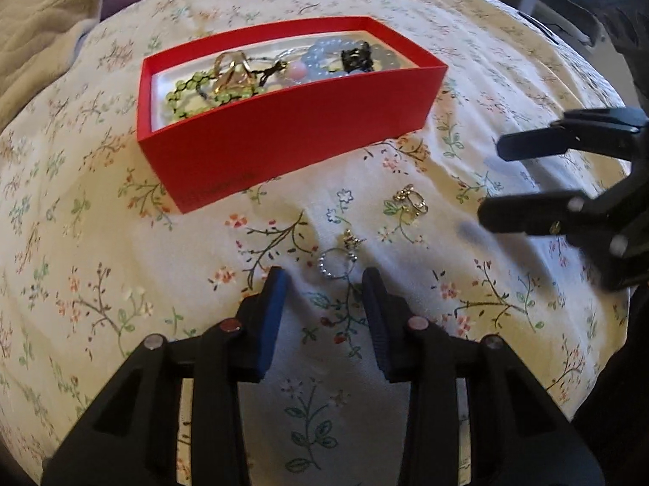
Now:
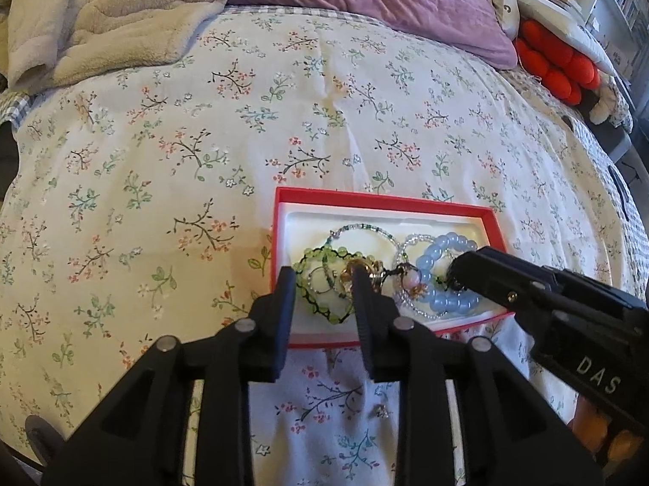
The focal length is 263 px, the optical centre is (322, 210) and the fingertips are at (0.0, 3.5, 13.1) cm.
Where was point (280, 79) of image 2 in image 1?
[155, 36]
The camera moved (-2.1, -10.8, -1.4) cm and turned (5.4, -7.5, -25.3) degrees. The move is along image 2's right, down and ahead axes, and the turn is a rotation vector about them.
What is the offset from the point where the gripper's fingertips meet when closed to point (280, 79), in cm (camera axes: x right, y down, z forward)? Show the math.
Same point in image 1: (155, 36)
Lens distortion: too large to triangulate
Depth by eye ≈ 28.6 cm
Right of the camera ≈ -5.0 cm
Down from the camera ≈ -15.6 cm
From the fingertips = (right, down, depth) - fingertips = (-5.0, -15.6, 28.6) - (0.0, 3.5, 13.1) = (-5.0, -19.1, 15.5) cm
Between the fingers? no
